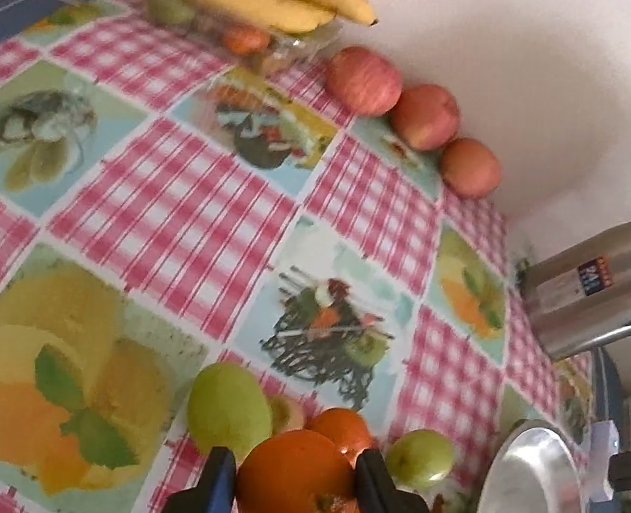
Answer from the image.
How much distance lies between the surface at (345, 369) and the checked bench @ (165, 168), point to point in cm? 17.6 cm
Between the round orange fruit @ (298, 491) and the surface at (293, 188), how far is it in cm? 23.3 cm
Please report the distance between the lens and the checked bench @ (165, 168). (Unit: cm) 24.7 cm
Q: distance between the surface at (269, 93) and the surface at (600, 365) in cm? 62.3 cm
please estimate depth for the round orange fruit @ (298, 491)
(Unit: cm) 9.7 cm
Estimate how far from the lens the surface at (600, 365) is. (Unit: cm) 52.7 cm
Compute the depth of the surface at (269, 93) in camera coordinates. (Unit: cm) 34.5 cm
